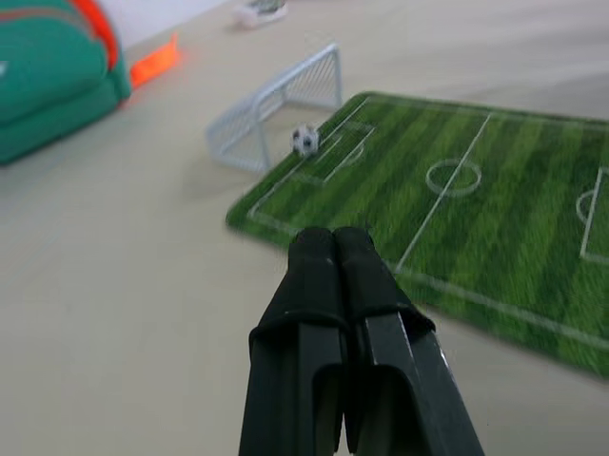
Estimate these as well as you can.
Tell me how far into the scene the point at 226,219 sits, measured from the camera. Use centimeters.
about 27.6cm
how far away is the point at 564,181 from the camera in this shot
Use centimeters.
about 23.2cm
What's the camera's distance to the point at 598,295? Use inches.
about 6.7in
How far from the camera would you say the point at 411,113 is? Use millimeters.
about 340mm
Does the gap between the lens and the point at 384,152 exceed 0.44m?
no
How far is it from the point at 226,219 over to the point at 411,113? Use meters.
about 0.194m
